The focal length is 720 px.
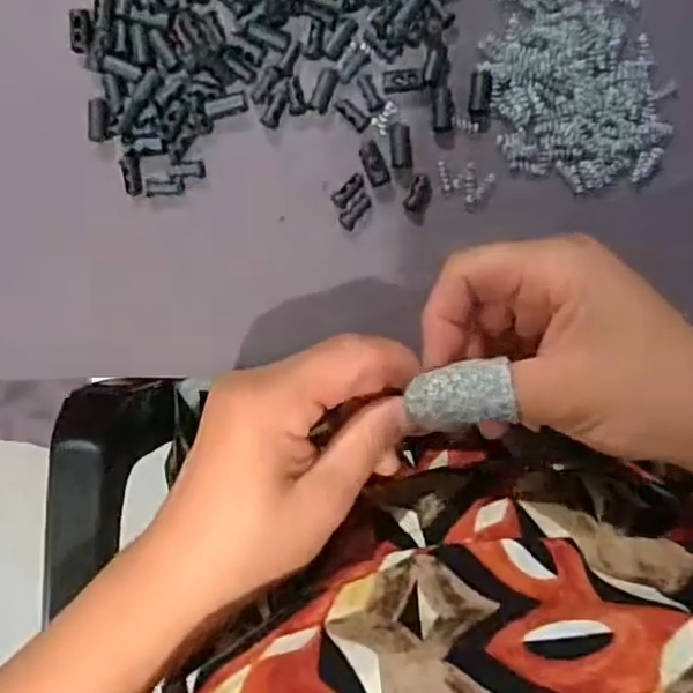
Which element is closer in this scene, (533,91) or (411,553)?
(411,553)

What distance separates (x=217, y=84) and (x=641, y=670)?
0.29 meters

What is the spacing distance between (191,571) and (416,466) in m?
0.14

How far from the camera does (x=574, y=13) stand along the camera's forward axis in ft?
1.09

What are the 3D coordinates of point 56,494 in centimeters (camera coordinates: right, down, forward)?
(-15.3, 7.8, 37.7)

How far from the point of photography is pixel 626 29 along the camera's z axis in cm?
33.2

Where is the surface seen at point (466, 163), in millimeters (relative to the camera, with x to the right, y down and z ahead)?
(55, -85, 332)

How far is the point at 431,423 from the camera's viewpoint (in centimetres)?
26.7

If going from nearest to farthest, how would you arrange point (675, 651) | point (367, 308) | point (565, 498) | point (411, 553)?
1. point (675, 651)
2. point (411, 553)
3. point (565, 498)
4. point (367, 308)

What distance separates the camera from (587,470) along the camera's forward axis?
323 millimetres

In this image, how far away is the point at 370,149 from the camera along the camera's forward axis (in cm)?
33.2

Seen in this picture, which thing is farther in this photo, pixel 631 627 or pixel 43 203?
pixel 43 203

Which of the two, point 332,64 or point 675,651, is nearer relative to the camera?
point 675,651

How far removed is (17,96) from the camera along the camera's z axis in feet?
1.67

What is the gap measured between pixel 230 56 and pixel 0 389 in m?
0.51

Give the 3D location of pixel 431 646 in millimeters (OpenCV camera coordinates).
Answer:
(27, 95, 228)

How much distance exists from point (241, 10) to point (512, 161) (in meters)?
0.14

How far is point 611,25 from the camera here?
1.087ft

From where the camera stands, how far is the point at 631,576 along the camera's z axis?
26.2 cm

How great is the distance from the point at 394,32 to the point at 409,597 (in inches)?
9.65

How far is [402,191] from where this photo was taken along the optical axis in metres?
0.33

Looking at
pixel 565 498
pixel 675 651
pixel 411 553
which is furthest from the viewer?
pixel 565 498

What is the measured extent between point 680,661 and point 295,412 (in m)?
0.14
